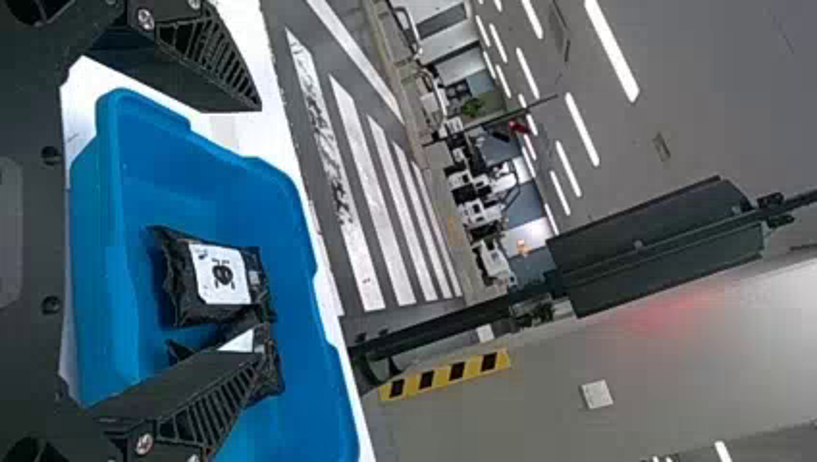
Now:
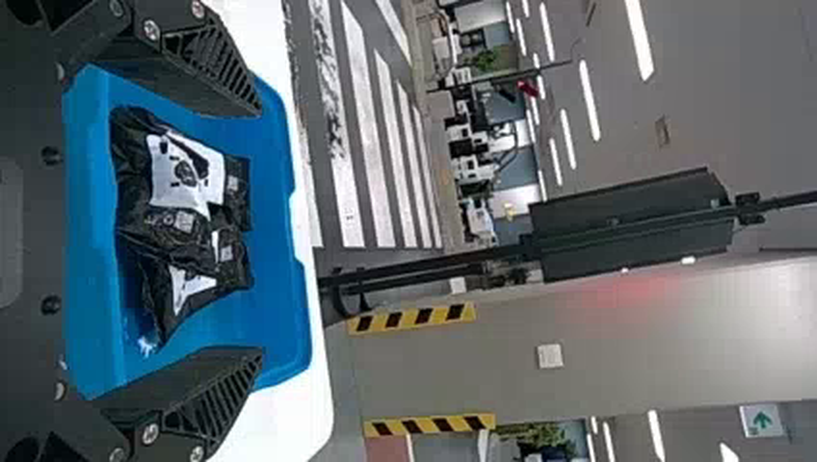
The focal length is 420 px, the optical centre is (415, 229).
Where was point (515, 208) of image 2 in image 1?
[528, 244]
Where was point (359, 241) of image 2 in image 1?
[379, 303]
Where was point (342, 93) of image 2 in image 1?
[342, 161]
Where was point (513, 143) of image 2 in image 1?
[514, 181]
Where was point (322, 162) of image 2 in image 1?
[332, 230]
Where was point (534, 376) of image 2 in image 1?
[584, 419]
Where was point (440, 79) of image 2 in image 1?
[433, 132]
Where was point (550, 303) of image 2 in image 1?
[585, 338]
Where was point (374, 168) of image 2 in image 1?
[384, 229]
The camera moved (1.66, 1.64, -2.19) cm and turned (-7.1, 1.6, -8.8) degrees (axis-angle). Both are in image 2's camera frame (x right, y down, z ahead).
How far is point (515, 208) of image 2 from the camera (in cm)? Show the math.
In image 1: (528, 244)
Lens distortion: small
With the camera's turn undone = (528, 244) rotated by (7.1, -1.6, 8.8) degrees = (516, 208)
Parallax in x = 516 - 515 = 1 px, too small to triangulate
Depth by eye: about 761.3 cm
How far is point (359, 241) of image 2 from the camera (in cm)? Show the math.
In image 1: (379, 303)
Lens distortion: small
With the camera's turn undone = (379, 303) rotated by (7.1, -1.6, 8.8) degrees = (361, 243)
Parallax in x = 361 - 359 = 2 px, too small to triangulate
Depth by eye: about 308.7 cm
